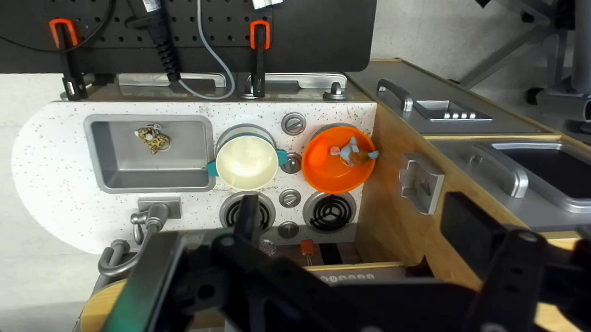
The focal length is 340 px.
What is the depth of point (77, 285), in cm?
151.3
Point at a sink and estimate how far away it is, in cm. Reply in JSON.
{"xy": [153, 177], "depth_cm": 81.0}
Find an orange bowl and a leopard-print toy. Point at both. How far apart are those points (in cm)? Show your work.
Orange bowl: pixel (339, 177), depth ≈ 73.2 cm
Leopard-print toy: pixel (153, 138), depth ≈ 79.2 cm
Difference in the image plane ≈ 43.7 cm
Depth difference = 79.2 - 73.2 = 6.0 cm
Distance = sqrt(difference in the image plane^2 + depth difference^2) = sqrt(43.7^2 + 6.0^2) = 44.1 cm
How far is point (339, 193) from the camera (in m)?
0.786
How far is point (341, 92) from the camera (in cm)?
74.3
